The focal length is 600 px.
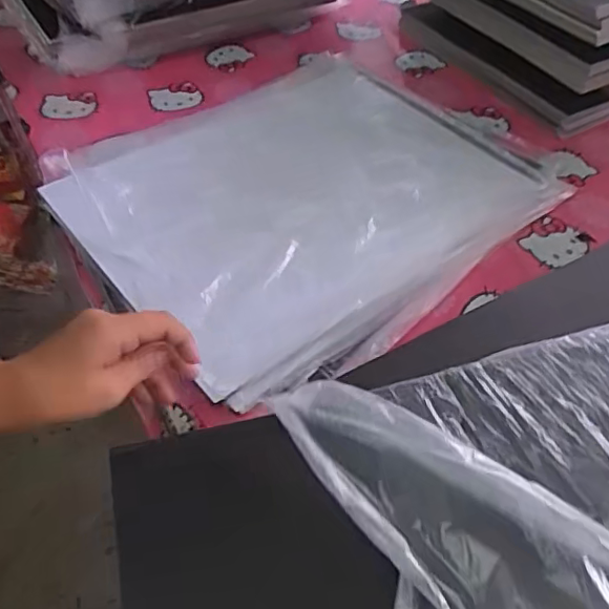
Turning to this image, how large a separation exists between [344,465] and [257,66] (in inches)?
30.16

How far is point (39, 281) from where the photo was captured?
1407mm

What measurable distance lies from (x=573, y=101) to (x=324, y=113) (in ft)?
1.177

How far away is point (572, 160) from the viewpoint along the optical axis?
811 mm

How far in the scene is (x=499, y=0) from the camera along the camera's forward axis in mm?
863

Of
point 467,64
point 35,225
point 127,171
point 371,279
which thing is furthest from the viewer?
point 35,225

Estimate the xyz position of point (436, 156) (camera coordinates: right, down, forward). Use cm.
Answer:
(17.7, -19.8, 79.6)

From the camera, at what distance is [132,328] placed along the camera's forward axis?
393 mm

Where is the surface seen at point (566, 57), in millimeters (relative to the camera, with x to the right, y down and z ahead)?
(357, -337, 802)

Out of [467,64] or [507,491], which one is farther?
[467,64]

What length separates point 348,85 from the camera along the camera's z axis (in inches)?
34.76

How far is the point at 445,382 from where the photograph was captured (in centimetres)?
45.5

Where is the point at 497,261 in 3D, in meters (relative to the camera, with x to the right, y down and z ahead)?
(0.218, -0.048, 0.676)

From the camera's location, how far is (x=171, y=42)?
92.9cm

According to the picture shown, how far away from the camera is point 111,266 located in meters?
0.670

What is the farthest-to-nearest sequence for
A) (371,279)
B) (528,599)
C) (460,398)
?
(371,279)
(460,398)
(528,599)

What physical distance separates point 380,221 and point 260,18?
0.499 metres

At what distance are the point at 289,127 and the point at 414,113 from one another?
0.624ft

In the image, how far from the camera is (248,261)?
659 mm

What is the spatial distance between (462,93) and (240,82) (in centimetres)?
34.9

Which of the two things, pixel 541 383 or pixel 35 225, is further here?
pixel 35 225

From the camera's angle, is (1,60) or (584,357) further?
(1,60)

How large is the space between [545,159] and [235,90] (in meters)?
0.473
